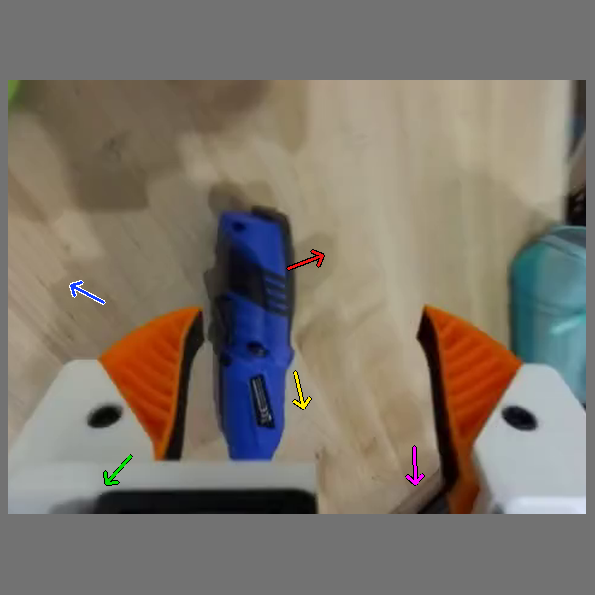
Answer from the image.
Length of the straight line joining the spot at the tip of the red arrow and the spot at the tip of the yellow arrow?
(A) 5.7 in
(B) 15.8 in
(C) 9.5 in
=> A
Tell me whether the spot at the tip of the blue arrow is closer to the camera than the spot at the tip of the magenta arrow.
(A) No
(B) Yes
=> B
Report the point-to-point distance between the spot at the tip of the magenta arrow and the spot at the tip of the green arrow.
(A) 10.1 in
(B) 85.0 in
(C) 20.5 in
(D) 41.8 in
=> C
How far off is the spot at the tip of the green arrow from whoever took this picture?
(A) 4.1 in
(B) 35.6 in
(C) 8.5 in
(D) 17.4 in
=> A
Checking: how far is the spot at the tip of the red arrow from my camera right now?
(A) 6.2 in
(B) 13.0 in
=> B
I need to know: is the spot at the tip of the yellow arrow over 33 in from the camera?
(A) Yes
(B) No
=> B
